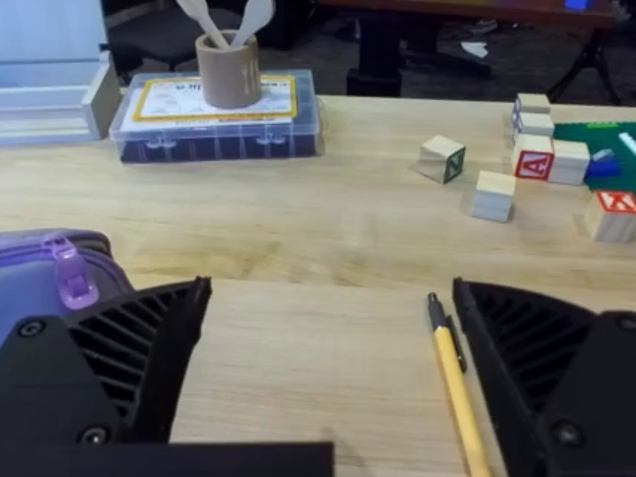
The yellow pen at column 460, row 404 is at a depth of 12.5in.
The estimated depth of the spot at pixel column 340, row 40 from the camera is 133.3in.
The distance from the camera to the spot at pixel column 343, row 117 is 23.8in.
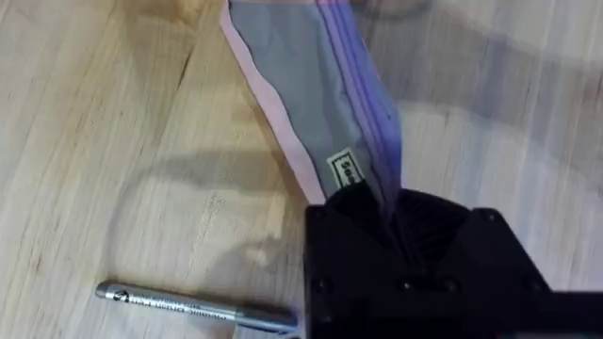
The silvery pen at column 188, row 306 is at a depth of 9.6in.
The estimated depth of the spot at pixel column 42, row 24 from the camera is 10.3in.
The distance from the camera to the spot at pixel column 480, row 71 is 11.3in.
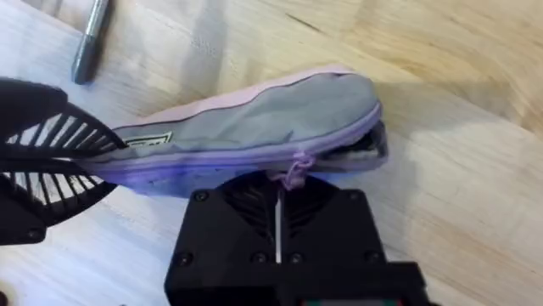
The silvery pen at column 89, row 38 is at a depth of 10.7in.
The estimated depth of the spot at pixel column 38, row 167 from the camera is 7.0in.
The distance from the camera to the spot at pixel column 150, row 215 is 11.5in.
